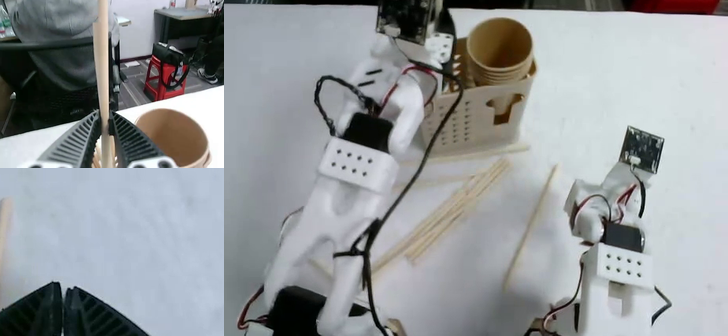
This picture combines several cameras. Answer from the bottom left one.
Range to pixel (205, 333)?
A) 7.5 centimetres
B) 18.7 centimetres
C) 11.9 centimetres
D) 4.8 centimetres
B
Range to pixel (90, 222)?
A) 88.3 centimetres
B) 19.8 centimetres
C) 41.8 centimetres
B
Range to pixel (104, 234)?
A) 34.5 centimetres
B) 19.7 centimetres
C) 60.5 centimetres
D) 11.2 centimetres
B
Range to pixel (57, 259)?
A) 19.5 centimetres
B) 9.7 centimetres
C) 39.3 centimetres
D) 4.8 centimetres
A
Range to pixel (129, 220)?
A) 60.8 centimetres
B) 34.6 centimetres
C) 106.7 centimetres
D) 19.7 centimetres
D
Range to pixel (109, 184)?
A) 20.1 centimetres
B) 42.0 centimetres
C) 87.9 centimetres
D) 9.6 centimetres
A
